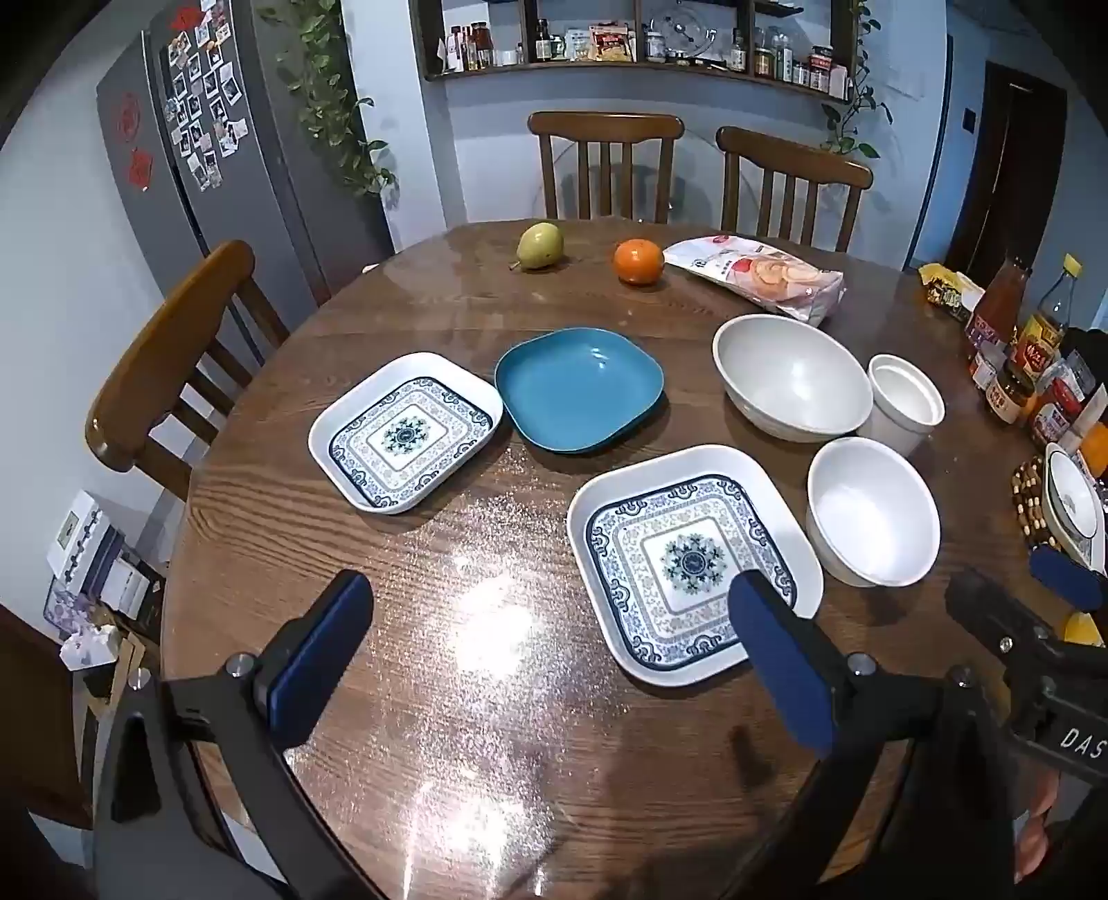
The blue plate at [571, 388] vs the pear: smaller in real life is the pear.
The vertical direction in the picture that takes the large blue-patterned square plate at [663, 532] to the pear is up.
Given the location of the pear at [540, 248], the move that brings the blue plate at [571, 388] there in camera terms is 3.3cm to the left, 19.9cm up and 11.9cm forward.
the depth move for the large blue-patterned square plate at [663, 532] to reach the pear, relative to the camera, is farther
